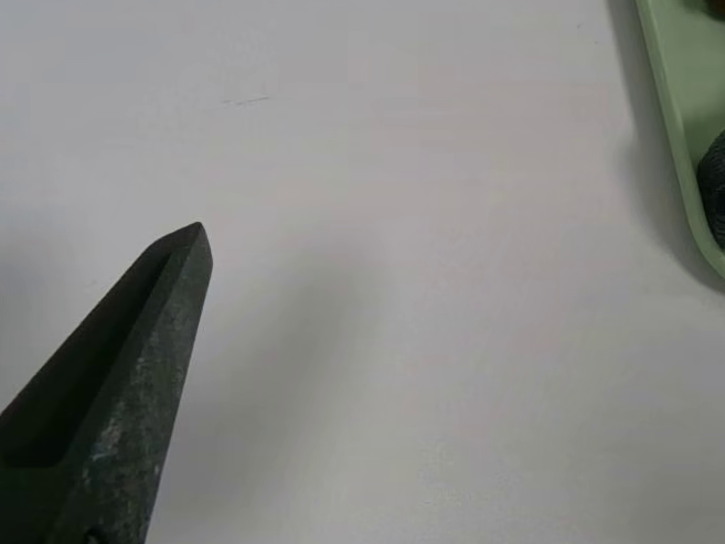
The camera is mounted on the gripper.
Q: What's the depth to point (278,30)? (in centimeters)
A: approx. 26.0 cm
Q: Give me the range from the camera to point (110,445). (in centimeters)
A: approx. 8.1 cm
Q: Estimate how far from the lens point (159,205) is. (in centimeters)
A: approx. 24.1 cm
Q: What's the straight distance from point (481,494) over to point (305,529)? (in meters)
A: approx. 0.057 m
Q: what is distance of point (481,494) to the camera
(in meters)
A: approx. 0.227 m
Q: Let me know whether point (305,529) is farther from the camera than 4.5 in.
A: yep
